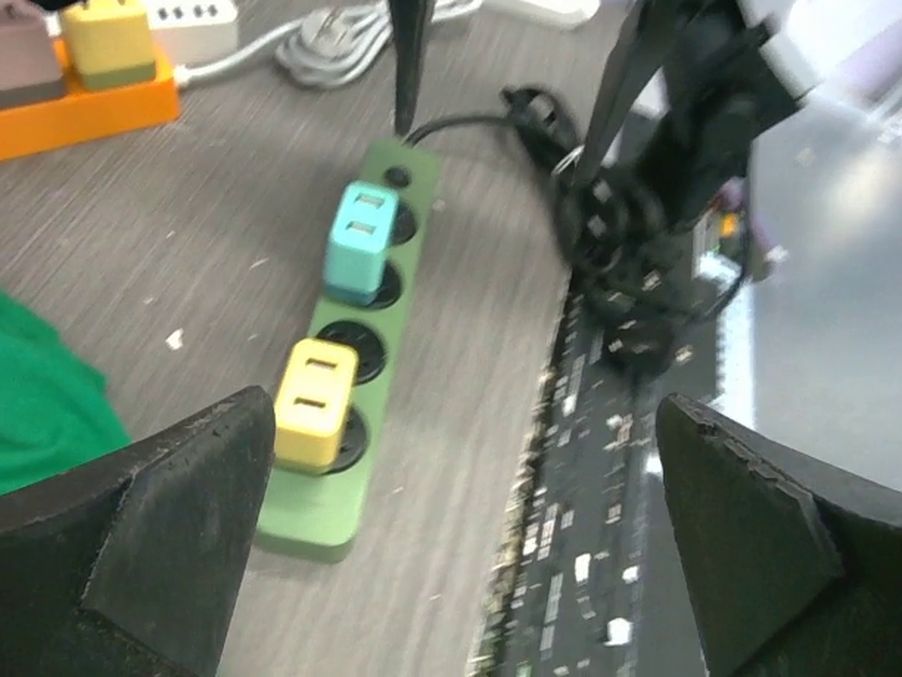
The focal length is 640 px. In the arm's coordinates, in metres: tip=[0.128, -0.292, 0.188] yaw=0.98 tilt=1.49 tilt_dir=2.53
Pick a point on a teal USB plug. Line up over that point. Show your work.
Teal USB plug: pixel (358, 238)
Spot straight below the gripper: (367, 581)
Error right in the image ≈ -0.026 m
Error up in the image ≈ 0.129 m
Image right, in the arm's axes = (cos(yaw), sin(yaw)) = (cos(0.98), sin(0.98)) = (0.557, 0.830)
Image up, in the arm's axes = (-sin(yaw), cos(yaw)) = (-0.830, 0.557)
Move = error right · image right + error up · image up = -0.026 · (0.557, 0.830) + 0.129 · (-0.830, 0.557) = (-0.122, 0.050) m
Goal = tip + move = (0.128, -0.292) + (-0.122, 0.050) = (0.006, -0.242) m
Distance to move = √((-0.122)² + 0.050²) = 0.132 m
Lined up to begin with (within 0.02 m)? 0.132 ≥ 0.02, so no
